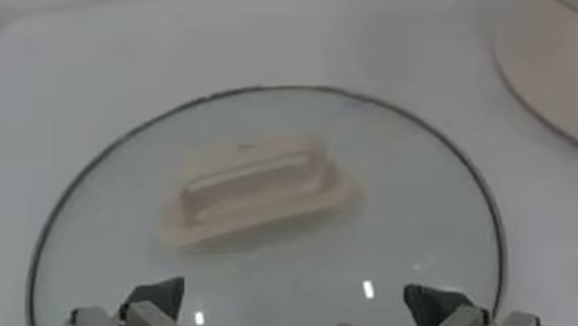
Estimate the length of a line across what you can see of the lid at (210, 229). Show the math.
Physical size ~ 28.5 cm
Opposite edges: (37, 253), (486, 193)
Apparent size = sqrt((486 - 37)**2 + (253 - 193)**2) = 453 px
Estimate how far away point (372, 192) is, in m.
0.35
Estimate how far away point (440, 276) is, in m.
0.30
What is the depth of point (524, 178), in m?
0.35
